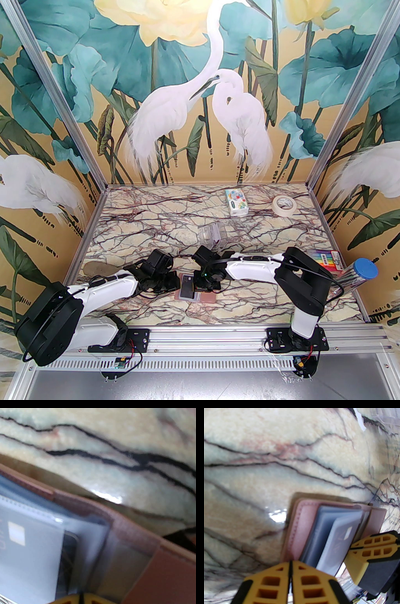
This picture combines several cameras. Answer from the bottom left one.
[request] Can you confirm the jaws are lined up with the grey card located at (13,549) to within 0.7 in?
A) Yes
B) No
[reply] B
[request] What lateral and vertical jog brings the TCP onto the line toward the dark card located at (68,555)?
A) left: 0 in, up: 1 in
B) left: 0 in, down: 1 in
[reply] A
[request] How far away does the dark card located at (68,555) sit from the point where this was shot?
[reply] 3 in
